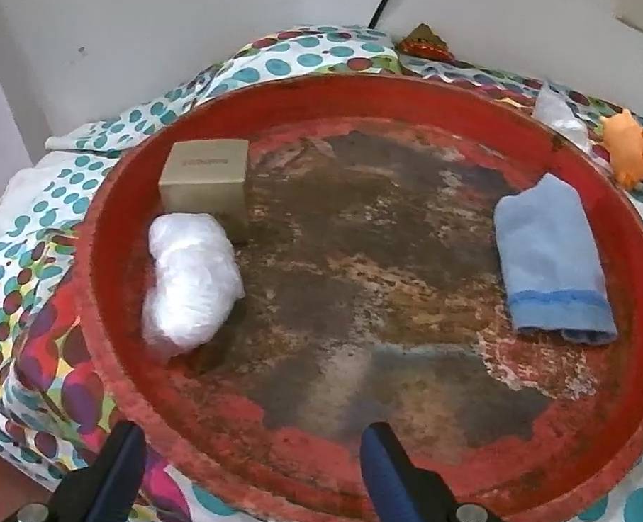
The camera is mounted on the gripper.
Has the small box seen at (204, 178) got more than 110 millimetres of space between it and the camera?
Yep
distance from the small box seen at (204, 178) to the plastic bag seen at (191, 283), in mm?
65
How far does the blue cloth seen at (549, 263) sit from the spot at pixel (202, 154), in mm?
193
